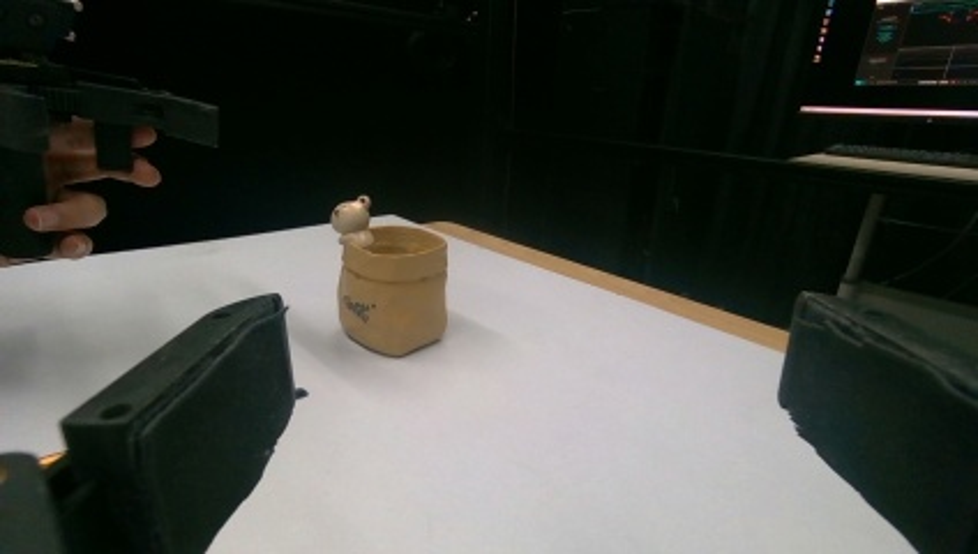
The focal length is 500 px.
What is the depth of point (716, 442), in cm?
28.8
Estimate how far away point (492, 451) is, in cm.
27.0
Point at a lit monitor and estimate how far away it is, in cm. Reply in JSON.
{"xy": [916, 40], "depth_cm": 123.9}
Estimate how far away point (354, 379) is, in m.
0.329
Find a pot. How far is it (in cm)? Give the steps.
Position in the image: (393, 287)
Endpoints: (337, 290), (444, 290)
Size in the image = 444 - 337 = 107 px
Physical size ≈ 7.9 cm
Distance from the camera = focal length * physical size / size in the image = 500 * 7.9 / 107 = 36.9 cm
